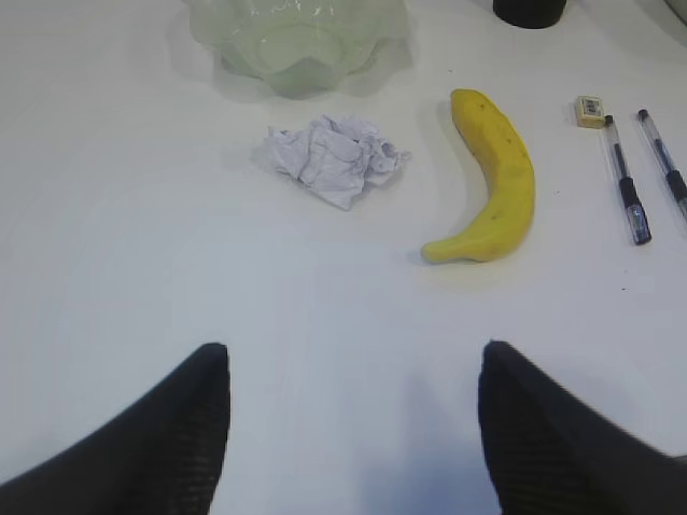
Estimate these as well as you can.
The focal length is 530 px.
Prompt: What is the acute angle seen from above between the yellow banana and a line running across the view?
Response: 77°

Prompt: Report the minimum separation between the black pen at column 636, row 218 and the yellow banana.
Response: 3.4 inches

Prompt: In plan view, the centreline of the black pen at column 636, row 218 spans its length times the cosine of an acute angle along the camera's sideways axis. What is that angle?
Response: 84°

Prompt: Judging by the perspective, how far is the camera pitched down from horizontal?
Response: 56°

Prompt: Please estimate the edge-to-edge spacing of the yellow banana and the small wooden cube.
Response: 3.7 inches

